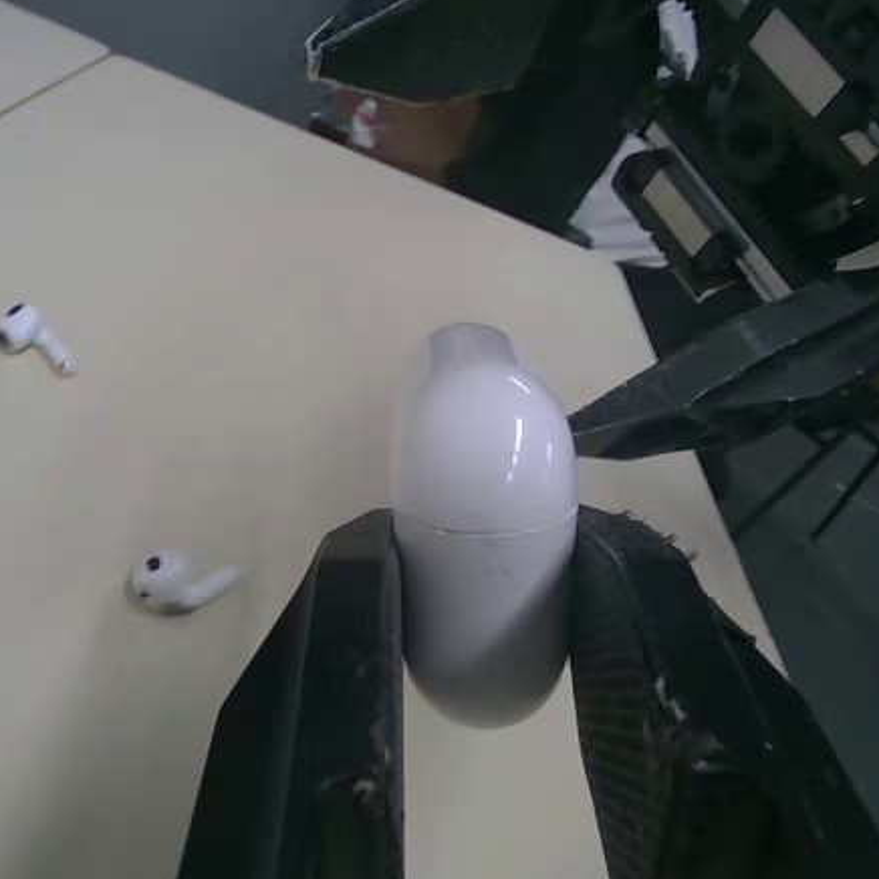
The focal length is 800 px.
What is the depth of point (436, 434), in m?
0.09
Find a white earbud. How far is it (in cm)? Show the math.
Position in the image: (21, 331)
Edge pixels: (6, 316), (63, 373)
Apparent size = √((63 - 6)² + (373 - 316)²) = 81 px
Real size ≈ 2.7 cm
Distance = focal length · real size / apparent size = 800 · 2.7 / 81 = 26.7 cm
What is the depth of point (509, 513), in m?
0.08
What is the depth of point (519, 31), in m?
0.12
